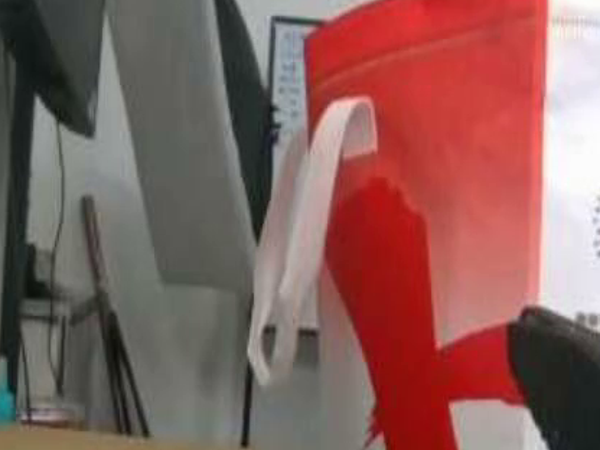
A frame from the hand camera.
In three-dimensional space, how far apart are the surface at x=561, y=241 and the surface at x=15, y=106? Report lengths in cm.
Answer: About 134.2 cm apart.
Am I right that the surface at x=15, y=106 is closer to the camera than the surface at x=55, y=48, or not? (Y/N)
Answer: N
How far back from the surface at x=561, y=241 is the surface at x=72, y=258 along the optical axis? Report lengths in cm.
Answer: Approximately 265.1 cm.
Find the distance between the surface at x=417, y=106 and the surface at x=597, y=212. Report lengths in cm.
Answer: roughly 9.1 cm
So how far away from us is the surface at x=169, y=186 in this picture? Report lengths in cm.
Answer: Close to 212.8 cm.
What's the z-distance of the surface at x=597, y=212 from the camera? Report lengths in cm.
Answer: Maybe 34.4 cm.
